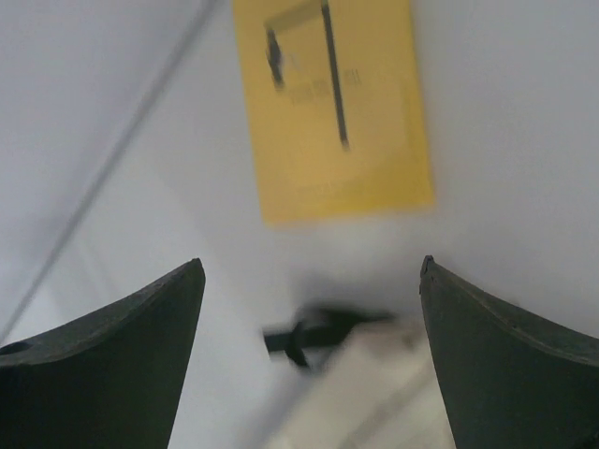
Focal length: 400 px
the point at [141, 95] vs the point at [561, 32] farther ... the point at [141, 95]
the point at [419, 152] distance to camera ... 27.0 cm
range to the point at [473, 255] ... 26.5 cm
